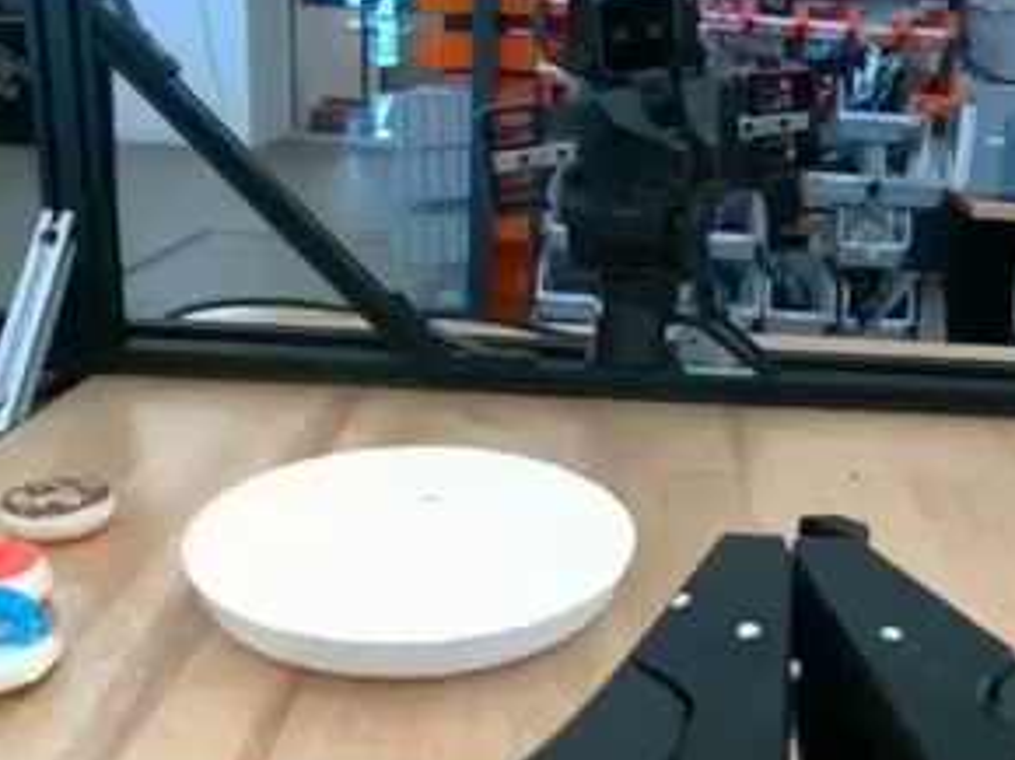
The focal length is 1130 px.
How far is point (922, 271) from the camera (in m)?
2.344
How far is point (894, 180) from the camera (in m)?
2.180
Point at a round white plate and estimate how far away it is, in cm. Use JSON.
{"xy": [393, 558], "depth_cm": 49.6}
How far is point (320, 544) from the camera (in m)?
0.507
